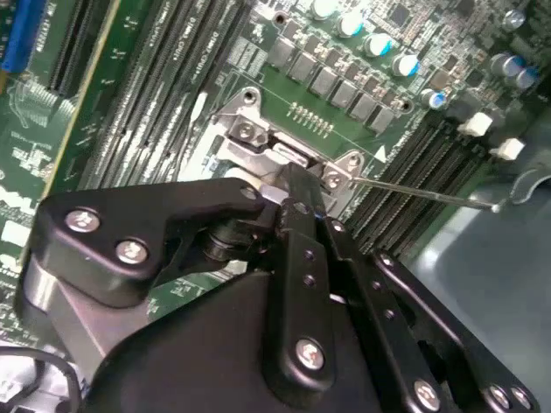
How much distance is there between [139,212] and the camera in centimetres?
7.9

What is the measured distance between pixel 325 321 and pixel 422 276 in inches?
5.62

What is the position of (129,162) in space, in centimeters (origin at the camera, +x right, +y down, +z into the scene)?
(-7.4, -2.2, 17.3)

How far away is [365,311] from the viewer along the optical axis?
0.278 feet

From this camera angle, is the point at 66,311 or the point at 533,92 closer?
the point at 66,311

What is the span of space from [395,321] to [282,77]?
0.394 feet

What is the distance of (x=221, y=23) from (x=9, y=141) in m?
0.118

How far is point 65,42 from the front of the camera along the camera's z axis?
0.490ft

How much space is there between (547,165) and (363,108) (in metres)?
0.090

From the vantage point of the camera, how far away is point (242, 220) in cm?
10.7

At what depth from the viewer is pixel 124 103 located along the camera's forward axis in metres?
0.161

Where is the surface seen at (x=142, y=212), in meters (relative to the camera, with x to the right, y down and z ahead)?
(-0.031, 0.001, 0.079)

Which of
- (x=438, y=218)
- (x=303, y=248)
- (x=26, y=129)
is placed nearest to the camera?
(x=303, y=248)

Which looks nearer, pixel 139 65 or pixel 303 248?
pixel 303 248

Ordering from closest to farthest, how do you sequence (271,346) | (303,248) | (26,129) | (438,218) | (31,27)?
(271,346), (303,248), (31,27), (26,129), (438,218)

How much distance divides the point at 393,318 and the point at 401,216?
12.2 cm

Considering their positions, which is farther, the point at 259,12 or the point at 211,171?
the point at 211,171

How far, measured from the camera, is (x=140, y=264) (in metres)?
0.066

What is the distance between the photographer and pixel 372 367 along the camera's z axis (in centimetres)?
7.4

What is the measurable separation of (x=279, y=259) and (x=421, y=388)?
0.137ft

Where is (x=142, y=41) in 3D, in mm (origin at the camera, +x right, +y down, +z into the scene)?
(-59, -73, 151)

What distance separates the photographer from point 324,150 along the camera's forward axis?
0.576 ft

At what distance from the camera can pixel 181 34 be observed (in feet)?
0.493
